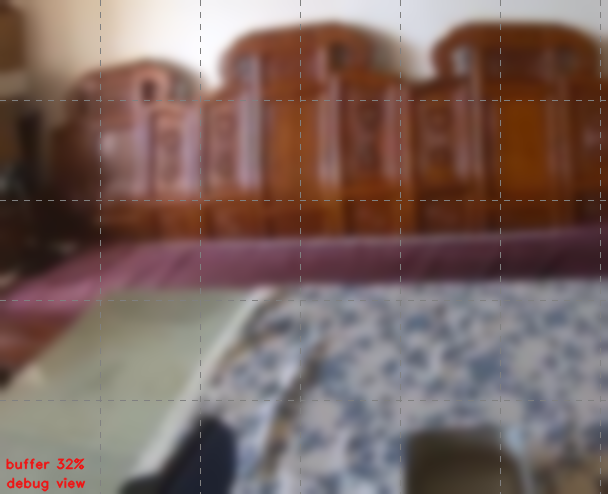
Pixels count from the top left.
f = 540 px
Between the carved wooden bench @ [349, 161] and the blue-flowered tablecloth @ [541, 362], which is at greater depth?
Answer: The carved wooden bench.
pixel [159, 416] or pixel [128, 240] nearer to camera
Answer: Pixel [159, 416].
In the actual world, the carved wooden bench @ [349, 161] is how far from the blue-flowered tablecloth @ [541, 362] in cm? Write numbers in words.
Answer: One hundred seven centimetres.
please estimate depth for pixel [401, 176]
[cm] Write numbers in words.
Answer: One hundred sixty-one centimetres.
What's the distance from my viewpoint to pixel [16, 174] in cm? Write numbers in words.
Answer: One hundred seventy-six centimetres.
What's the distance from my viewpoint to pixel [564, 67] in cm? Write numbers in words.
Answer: One hundred forty-three centimetres.
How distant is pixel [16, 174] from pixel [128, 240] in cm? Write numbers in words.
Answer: Fifty centimetres.
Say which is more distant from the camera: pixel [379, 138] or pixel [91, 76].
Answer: Pixel [91, 76].
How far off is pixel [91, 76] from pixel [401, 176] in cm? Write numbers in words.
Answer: One hundred twenty-six centimetres.
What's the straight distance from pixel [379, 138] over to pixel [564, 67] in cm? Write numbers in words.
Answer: Sixty-two centimetres.
